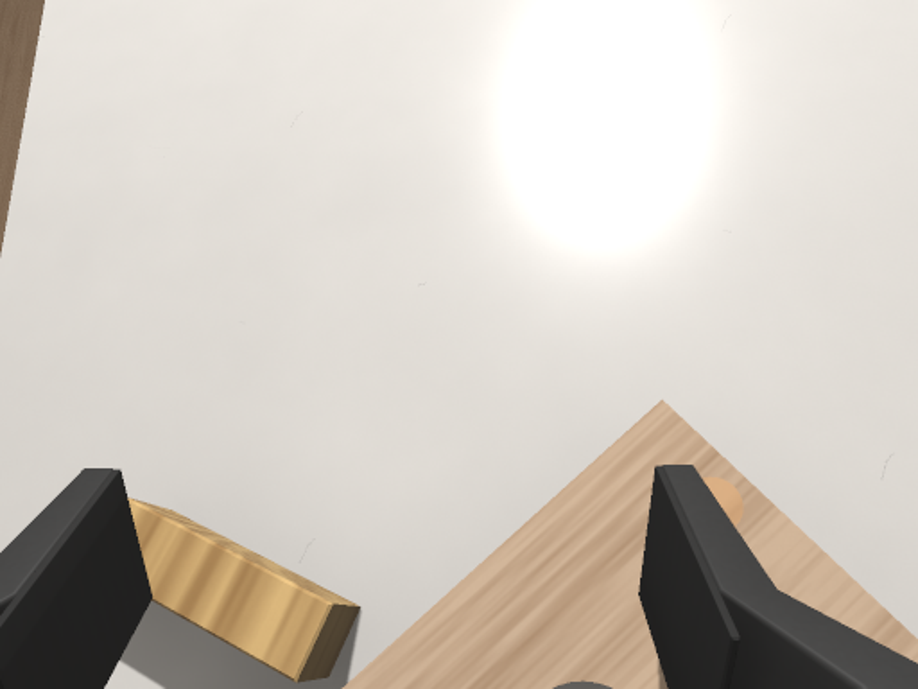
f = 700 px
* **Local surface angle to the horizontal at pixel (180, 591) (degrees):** 0 degrees
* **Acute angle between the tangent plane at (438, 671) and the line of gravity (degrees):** 90 degrees
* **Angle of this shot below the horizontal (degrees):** 65 degrees
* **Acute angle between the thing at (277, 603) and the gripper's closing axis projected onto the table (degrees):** 25 degrees
